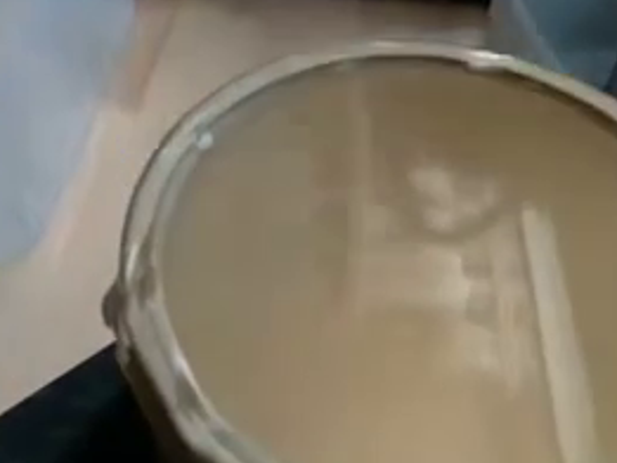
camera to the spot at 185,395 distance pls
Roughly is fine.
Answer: 65mm.
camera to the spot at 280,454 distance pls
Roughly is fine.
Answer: 63mm.
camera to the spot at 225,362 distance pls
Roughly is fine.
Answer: 67mm.
